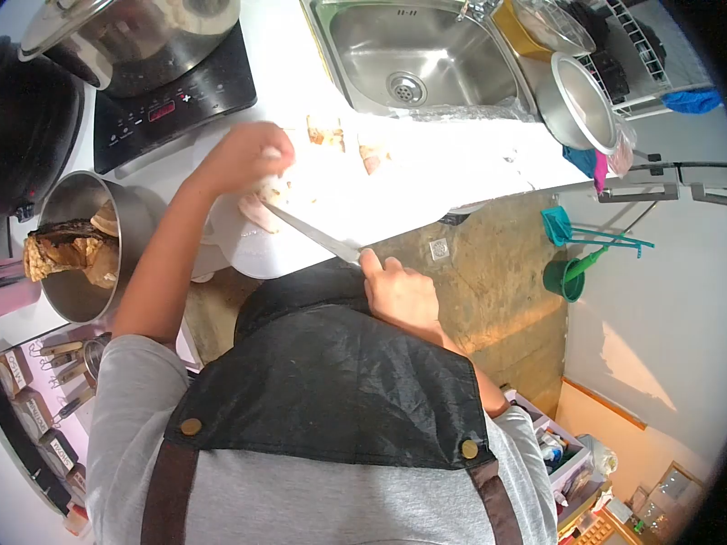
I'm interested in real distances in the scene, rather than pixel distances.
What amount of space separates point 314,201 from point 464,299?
3.951 ft

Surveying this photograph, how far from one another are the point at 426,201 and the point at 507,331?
4.550ft

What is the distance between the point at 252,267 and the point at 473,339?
137.5 centimetres

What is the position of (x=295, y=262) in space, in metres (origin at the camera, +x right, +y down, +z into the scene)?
(-0.096, -0.014, 0.382)

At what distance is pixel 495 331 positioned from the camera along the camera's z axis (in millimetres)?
1456

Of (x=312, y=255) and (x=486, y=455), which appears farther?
(x=312, y=255)

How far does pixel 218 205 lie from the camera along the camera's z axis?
346mm

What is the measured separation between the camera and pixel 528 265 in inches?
56.94

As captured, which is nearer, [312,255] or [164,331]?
[164,331]

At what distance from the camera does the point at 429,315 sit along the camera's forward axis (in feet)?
1.017

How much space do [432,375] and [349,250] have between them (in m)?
0.180

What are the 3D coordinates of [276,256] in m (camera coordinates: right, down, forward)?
(-0.121, -0.023, 0.375)

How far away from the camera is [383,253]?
1.257 meters

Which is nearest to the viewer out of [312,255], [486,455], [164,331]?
[486,455]

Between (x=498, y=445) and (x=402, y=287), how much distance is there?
195 mm

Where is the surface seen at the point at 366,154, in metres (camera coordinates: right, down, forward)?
(0.008, -0.171, 0.379)

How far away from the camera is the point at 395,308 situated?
0.299 m

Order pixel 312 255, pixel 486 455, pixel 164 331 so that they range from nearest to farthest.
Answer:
1. pixel 486 455
2. pixel 164 331
3. pixel 312 255

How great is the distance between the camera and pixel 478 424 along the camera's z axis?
187 millimetres

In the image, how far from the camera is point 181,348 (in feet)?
3.484

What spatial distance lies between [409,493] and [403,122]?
1.489 ft

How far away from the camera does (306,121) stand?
0.359m

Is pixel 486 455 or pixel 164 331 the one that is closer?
pixel 486 455
